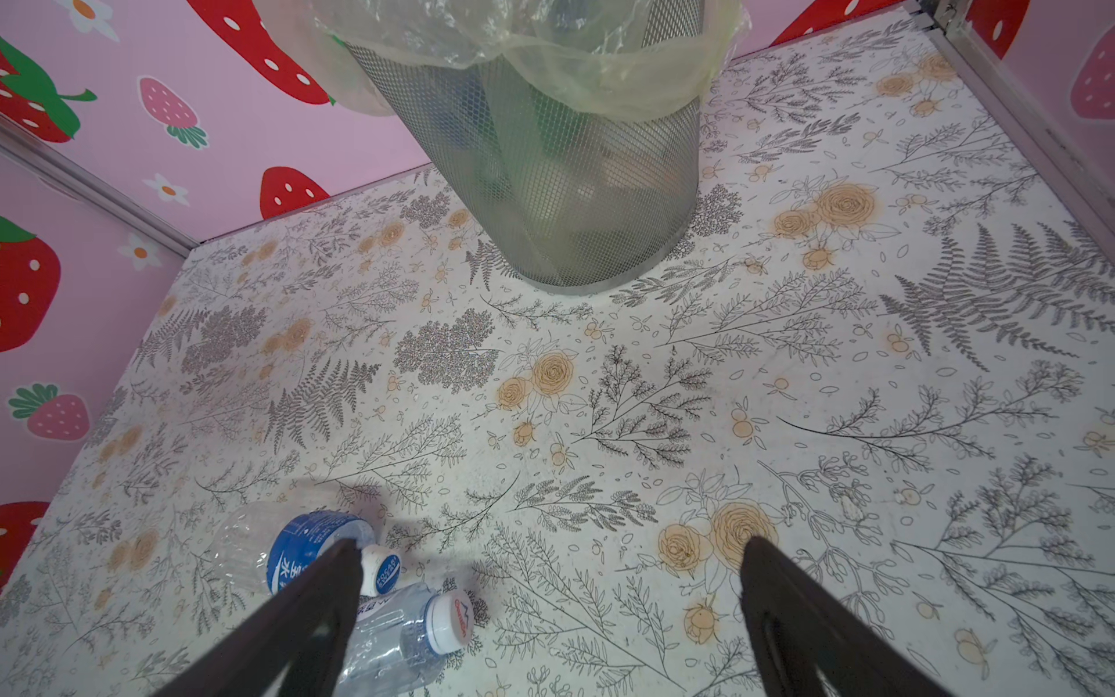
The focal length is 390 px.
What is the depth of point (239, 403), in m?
0.490
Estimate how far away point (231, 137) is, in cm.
59.4
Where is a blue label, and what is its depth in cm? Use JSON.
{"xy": [296, 548], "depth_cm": 29.2}
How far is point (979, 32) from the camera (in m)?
0.402
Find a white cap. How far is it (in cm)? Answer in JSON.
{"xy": [450, 608], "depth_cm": 25.6}
